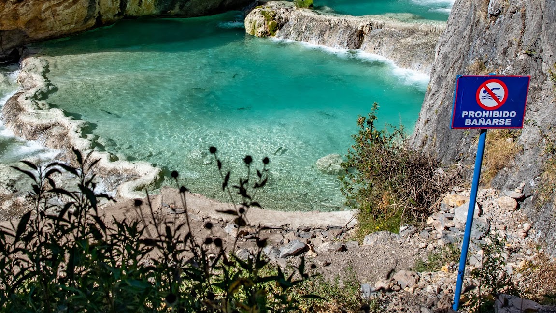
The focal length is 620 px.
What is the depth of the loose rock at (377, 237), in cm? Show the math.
Opposite edges: (362, 242), (398, 236)
Physical size ≈ 35.5 cm
Size in pixels = √((398 - 362)² + (242 - 236)²) = 36 px
Distance = focal length · physical size / size in pixels = 620 · 35.5 / 36 = 611.4 cm
